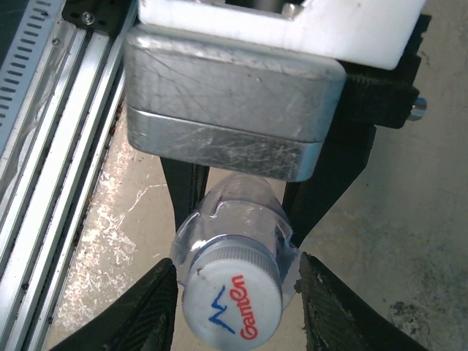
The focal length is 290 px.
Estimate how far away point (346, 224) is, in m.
0.350
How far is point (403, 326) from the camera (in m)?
0.337
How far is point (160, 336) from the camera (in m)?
0.081
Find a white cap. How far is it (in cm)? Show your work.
Location: (232, 297)
Edge pixels: (183, 295), (281, 295)
Apparent size = 281 − 183 = 98 px
True size ≈ 3.0 cm
Distance = focal length × true size ÷ apparent size = 290 × 3.0 ÷ 98 = 8.9 cm
